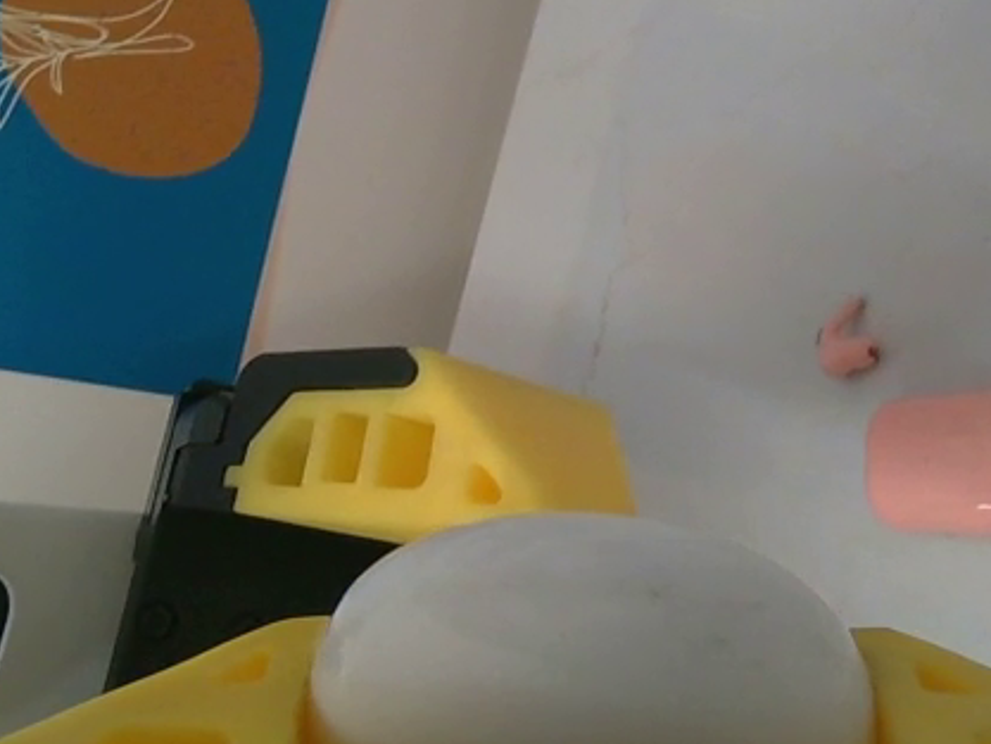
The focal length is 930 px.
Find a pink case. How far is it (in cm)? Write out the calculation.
Location: (954, 459)
Edges: (954, 395), (954, 533)
Size in the image = 533 − 395 = 138 px
Real size ≈ 4.3 cm
Depth = focal length × real size / size in the image = 930 × 4.3 / 138 = 29.0 cm
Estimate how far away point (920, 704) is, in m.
0.074
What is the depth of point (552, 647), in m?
0.071
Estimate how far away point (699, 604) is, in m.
0.075
